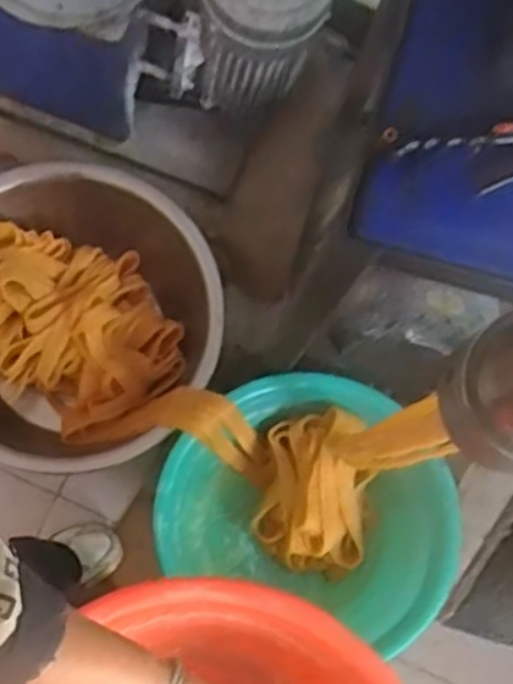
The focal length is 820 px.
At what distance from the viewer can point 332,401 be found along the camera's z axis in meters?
1.208

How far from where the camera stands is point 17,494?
1.268 m

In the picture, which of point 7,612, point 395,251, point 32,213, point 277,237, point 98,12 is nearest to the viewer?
point 7,612

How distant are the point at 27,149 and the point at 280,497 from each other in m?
0.717

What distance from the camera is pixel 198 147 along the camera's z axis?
1345mm

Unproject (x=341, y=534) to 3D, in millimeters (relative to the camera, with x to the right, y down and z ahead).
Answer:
(127, 288, 1214)

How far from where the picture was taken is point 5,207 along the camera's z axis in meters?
1.227

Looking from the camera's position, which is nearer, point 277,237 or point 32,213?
point 32,213

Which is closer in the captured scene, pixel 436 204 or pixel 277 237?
pixel 436 204

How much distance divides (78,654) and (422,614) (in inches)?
31.34

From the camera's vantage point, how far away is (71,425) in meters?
1.261

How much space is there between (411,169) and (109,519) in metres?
0.769

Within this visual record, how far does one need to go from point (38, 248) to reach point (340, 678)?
31.23 inches

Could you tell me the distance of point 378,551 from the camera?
122.4 cm

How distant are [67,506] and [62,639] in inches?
33.89

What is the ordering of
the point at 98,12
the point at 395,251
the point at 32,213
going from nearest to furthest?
the point at 395,251 < the point at 98,12 < the point at 32,213

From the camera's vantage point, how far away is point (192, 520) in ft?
4.093

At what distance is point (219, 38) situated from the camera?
3.755ft

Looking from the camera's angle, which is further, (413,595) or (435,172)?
(413,595)

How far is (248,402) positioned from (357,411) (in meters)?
0.160

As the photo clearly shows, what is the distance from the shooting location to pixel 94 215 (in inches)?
50.41

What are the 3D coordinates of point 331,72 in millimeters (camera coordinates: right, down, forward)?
(110, -411, 1388)

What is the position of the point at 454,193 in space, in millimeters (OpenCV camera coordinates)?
(164, -120, 748)
